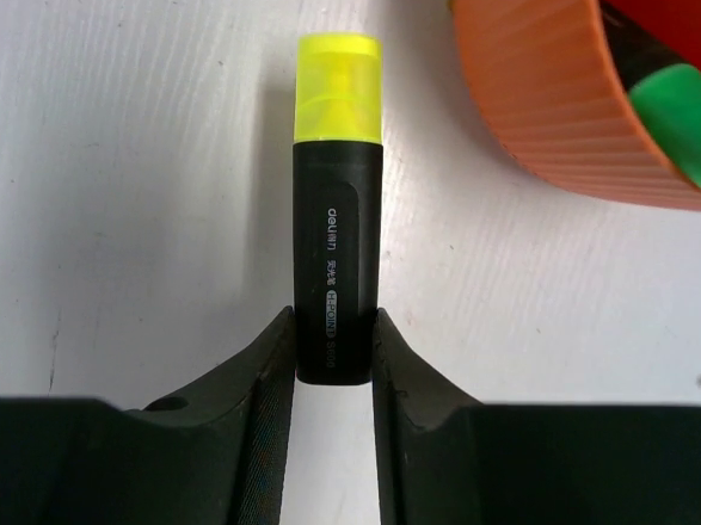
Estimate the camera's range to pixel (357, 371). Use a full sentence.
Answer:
The range from the camera to pixel (357, 371) is 139 millimeters.
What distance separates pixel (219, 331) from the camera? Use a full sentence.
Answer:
The depth of pixel (219, 331) is 195 millimeters.
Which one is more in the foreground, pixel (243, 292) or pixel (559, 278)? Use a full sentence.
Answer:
Looking at pixel (243, 292) and pixel (559, 278), what sits nearer the lens is pixel (243, 292).
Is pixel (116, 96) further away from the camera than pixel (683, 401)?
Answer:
nope
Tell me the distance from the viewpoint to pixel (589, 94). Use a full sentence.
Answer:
The photo places pixel (589, 94) at a depth of 117 millimeters.
